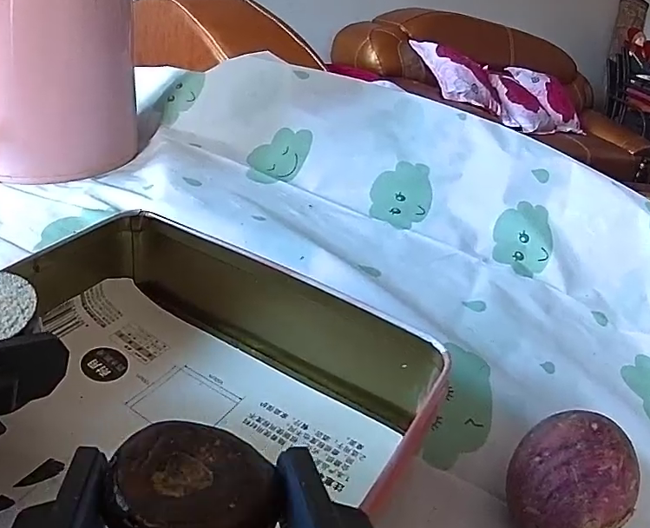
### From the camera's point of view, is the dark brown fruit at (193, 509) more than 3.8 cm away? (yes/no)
yes

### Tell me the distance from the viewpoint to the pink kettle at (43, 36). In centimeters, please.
30 cm

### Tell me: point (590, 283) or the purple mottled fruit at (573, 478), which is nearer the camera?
the purple mottled fruit at (573, 478)

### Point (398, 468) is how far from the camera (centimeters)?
14 cm

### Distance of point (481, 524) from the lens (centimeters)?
17 cm

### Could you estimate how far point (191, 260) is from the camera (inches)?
9 in

